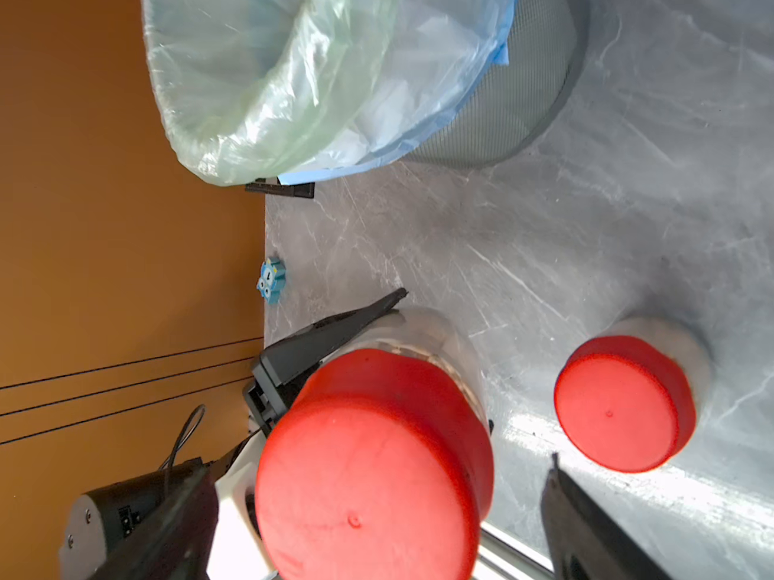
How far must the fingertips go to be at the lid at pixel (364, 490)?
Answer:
8 mm
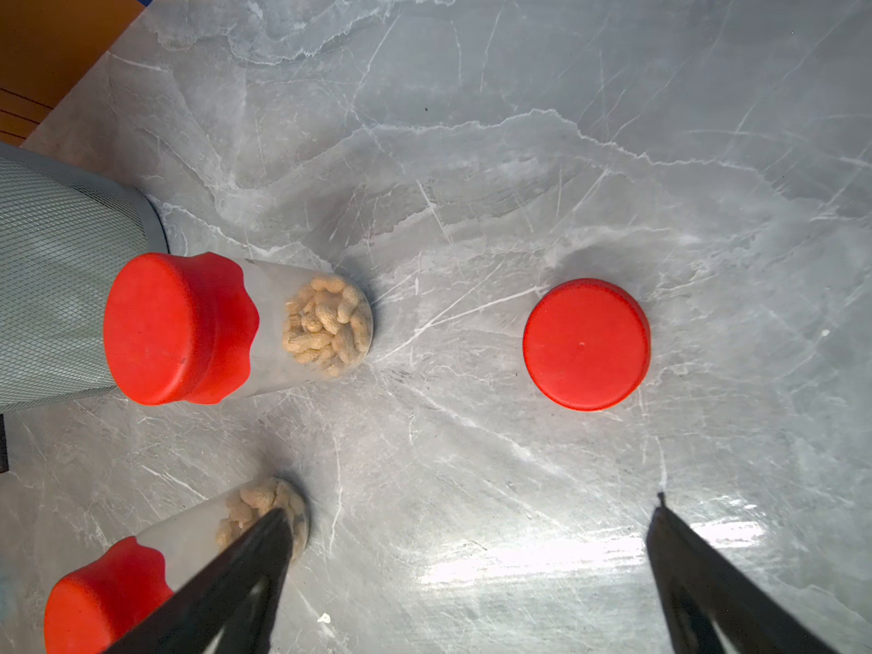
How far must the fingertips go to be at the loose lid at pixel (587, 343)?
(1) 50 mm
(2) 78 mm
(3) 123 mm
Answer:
3
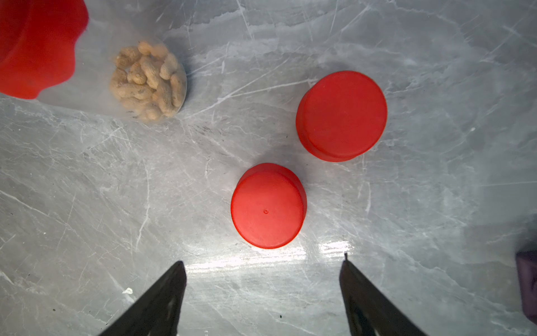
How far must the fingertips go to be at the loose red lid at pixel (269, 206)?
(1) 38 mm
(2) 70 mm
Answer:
2
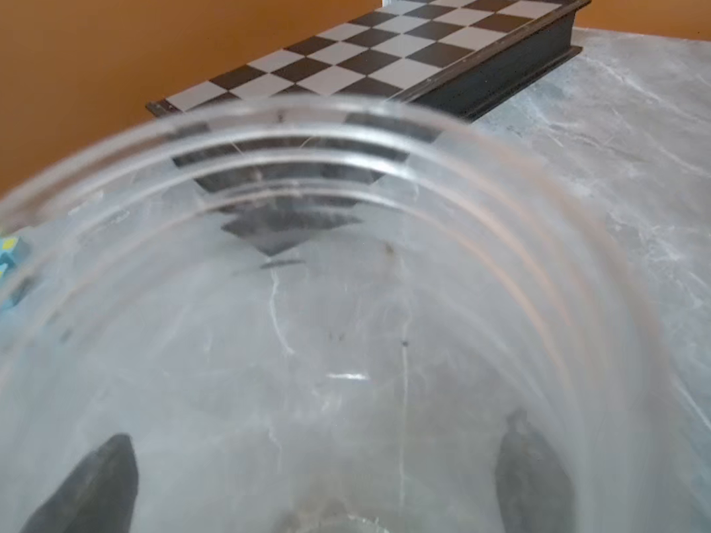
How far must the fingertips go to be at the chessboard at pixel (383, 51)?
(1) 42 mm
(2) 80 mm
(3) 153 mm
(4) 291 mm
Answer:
4
